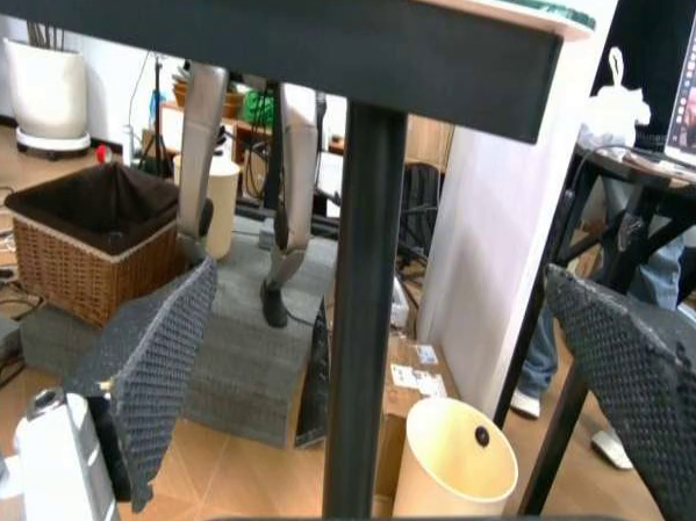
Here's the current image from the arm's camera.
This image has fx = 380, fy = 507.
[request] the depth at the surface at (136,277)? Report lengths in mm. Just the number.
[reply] 1076
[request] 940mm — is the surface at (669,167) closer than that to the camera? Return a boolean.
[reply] True
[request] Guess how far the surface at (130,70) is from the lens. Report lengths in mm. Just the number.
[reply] 2521
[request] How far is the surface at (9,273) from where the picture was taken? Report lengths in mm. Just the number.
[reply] 1319
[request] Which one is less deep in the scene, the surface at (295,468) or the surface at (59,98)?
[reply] surface at (295,468)
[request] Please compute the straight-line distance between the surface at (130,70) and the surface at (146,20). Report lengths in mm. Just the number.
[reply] 2843
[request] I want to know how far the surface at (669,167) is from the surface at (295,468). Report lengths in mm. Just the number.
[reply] 898
